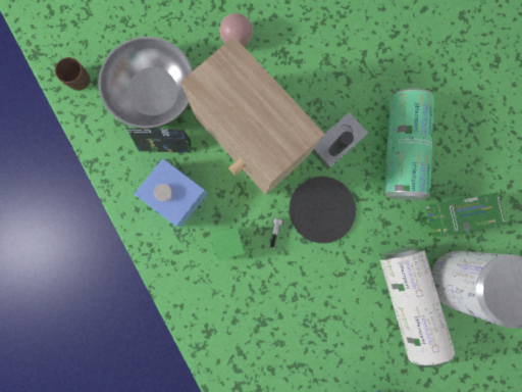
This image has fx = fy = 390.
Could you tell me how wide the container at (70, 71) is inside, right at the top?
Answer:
approximately 1.2 inches
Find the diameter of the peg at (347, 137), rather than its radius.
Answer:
approximately 0.6 inches
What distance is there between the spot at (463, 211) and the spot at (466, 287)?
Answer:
approximately 4.1 inches
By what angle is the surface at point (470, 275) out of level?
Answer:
approximately 90 degrees
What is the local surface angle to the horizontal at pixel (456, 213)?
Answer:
approximately 0 degrees
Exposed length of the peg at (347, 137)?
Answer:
approximately 2.5 inches
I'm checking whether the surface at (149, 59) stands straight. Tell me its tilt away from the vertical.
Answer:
approximately 56 degrees
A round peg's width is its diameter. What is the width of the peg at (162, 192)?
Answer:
approximately 0.8 inches
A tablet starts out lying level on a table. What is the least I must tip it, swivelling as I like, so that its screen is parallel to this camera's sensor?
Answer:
approximately 6 degrees
